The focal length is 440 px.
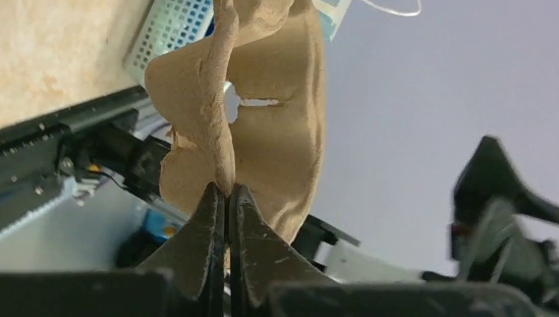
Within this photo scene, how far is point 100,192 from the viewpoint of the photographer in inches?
29.14

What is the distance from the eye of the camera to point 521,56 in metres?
0.78

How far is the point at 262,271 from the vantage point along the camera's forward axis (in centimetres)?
7.6

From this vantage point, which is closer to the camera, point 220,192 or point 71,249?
point 220,192

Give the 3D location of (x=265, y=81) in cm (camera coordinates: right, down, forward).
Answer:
(-0.6, -3.0, 16.7)

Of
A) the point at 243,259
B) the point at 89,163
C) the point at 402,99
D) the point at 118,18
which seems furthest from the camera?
the point at 402,99

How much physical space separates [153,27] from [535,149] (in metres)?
0.68

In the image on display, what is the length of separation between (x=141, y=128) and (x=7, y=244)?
0.977 ft

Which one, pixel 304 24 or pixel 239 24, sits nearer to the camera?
pixel 239 24

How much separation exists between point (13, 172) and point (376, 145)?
0.64 metres

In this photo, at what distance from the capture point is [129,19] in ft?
1.92

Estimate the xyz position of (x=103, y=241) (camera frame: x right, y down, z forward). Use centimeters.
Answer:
(-35.2, 16.5, 85.4)

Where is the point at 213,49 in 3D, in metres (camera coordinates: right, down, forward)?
(-0.020, -0.033, 0.130)

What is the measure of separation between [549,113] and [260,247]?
0.85 metres

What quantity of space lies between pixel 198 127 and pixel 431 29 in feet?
2.46

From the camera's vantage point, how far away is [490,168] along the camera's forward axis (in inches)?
17.64

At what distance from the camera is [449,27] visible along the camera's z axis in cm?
78.8

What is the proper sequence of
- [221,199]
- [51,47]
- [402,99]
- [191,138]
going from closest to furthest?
1. [221,199]
2. [191,138]
3. [51,47]
4. [402,99]

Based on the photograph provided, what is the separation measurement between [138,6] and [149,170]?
0.760 ft

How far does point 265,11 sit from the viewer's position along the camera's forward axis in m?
0.14

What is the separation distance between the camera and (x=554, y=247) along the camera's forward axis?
0.45 m

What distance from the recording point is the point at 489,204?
366 mm

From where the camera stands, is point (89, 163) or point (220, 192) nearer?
point (220, 192)
